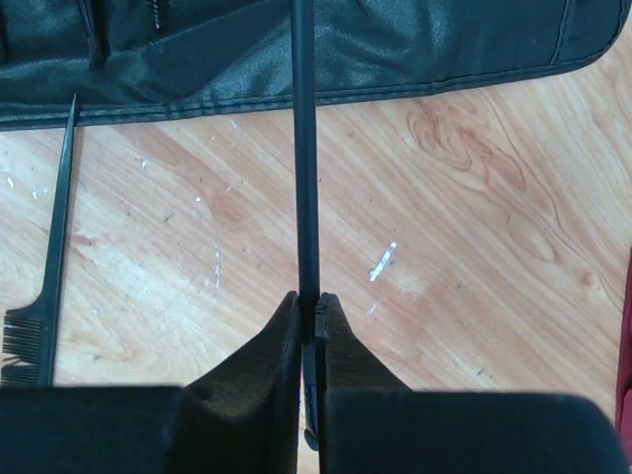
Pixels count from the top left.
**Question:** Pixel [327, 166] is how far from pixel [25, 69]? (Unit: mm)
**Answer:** About 138 mm

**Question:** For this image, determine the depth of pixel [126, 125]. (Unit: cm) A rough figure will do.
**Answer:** About 22 cm

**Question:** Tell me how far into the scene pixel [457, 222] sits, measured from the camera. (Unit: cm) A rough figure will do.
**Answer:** About 27 cm

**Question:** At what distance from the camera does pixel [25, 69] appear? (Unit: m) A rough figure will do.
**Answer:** About 0.21 m

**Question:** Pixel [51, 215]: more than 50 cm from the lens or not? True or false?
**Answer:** False

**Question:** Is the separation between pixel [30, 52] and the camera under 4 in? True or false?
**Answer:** False

